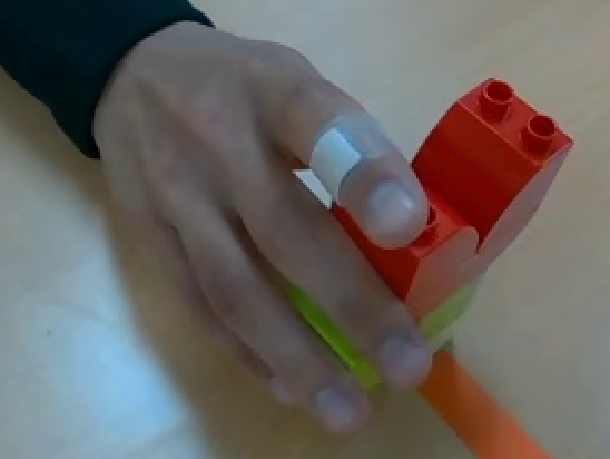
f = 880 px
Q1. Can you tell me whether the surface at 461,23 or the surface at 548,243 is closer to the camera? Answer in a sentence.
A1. Of the surface at 548,243 and the surface at 461,23, the one nearer the lens is the surface at 548,243.

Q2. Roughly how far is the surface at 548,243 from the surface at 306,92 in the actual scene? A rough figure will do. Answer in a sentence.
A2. A straight line from the surface at 548,243 to the surface at 306,92 would be 137 mm long.

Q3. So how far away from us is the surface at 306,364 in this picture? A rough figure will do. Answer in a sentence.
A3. The surface at 306,364 has a depth from the camera of 257 mm.

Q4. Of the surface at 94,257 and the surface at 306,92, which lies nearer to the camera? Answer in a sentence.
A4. Depth-wise, of the surface at 94,257 and the surface at 306,92, the nearer is the surface at 306,92.

